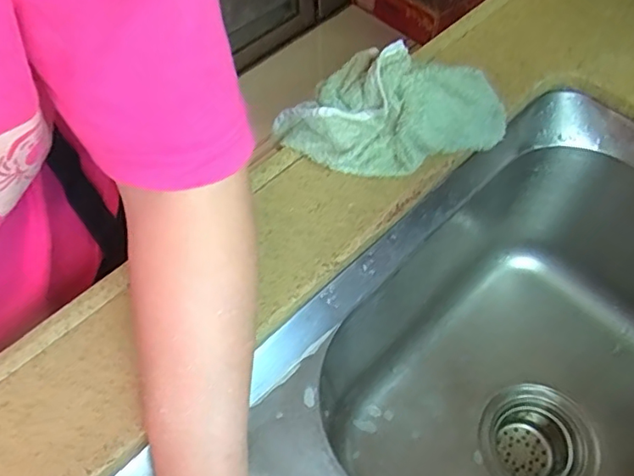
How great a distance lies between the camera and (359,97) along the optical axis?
0.42 meters

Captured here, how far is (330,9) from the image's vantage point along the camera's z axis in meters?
1.76

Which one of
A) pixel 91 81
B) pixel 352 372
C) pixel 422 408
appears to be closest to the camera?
pixel 91 81

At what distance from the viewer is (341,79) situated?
436 millimetres

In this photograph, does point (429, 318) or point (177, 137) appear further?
point (429, 318)

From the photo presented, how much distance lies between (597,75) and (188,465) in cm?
43.7

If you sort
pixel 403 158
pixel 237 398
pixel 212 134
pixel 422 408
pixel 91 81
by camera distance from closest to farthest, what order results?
1. pixel 91 81
2. pixel 212 134
3. pixel 237 398
4. pixel 403 158
5. pixel 422 408

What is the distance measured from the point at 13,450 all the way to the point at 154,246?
0.15 metres

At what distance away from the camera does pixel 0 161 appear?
25.0 cm

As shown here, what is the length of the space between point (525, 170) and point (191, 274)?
35.1 centimetres

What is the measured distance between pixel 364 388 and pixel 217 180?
0.30 m

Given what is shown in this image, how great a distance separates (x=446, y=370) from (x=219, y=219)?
349 millimetres

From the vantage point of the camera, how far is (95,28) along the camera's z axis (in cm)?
21.2

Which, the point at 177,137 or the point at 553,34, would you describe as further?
the point at 553,34

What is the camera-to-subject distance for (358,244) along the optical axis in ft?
1.28

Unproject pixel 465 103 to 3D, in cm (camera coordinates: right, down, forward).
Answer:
(10.9, -9.8, 41.3)

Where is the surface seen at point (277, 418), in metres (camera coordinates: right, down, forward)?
(-0.025, 0.116, 0.356)

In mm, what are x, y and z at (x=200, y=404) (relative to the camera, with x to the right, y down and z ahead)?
(-61, 87, 290)

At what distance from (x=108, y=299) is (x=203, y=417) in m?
0.12

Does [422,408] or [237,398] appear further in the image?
[422,408]

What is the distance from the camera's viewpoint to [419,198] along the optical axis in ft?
1.38

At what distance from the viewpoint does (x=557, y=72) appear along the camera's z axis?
0.48 meters

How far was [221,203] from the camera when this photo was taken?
279mm
